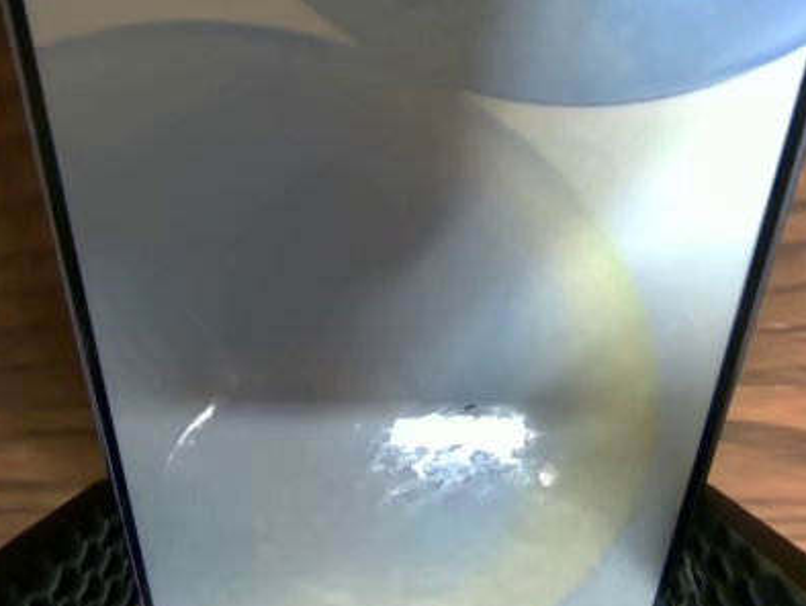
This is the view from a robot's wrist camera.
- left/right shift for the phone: right: 0.5cm
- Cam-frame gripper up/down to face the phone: up
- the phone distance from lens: 6.5cm
